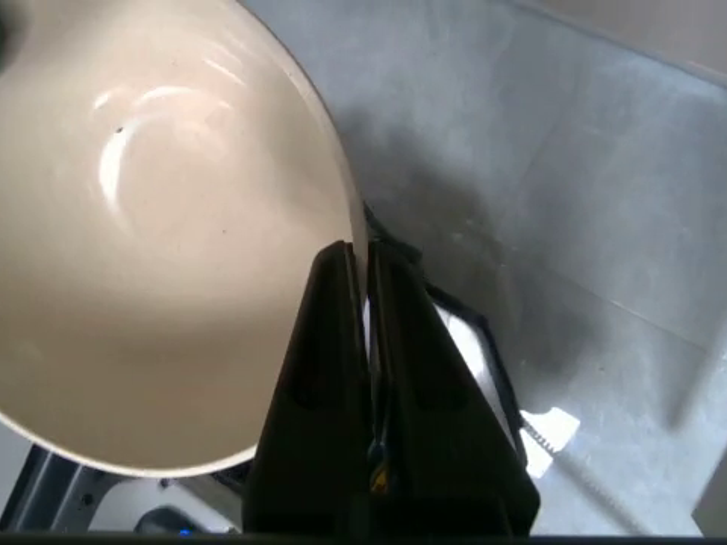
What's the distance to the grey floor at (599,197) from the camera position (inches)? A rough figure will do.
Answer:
25 inches.
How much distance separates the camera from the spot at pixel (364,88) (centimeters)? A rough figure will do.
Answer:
It's about 69 centimeters away.
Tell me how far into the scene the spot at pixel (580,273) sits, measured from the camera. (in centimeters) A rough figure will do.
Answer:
Around 65 centimeters.
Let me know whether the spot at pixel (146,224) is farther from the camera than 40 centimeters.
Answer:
no
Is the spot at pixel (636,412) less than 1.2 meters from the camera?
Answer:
yes
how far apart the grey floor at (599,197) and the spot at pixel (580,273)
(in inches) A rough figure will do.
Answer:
Best guess: 4 inches.
